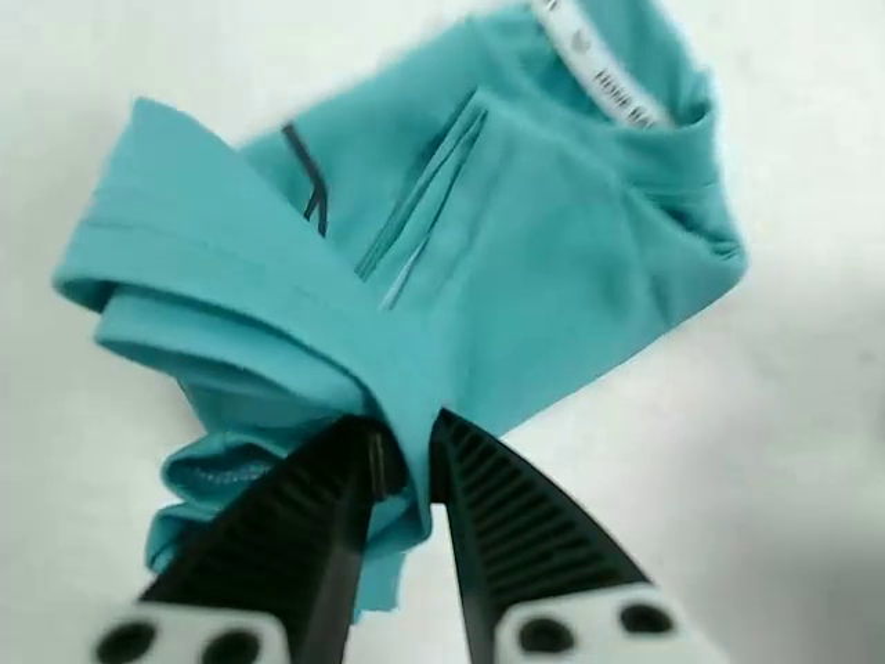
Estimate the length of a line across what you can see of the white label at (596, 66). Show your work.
Actual size ≈ 1.3 cm
Edges: (578, 82), (611, 55)
Size in pixels = √((611 - 578)² + (82 - 55)²) = 43 px
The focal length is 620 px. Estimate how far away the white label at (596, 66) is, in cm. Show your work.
Distance = focal length · actual size / size in pixels = 620 · 1.3 / 43 = 18.7 cm
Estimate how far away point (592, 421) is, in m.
0.231
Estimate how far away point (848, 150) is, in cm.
20.3
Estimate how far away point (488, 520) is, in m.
0.096
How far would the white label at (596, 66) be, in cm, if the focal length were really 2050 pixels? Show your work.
Distance = focal length · actual size / size in pixels = 2050 · 1.3 / 43 = 62.0 cm
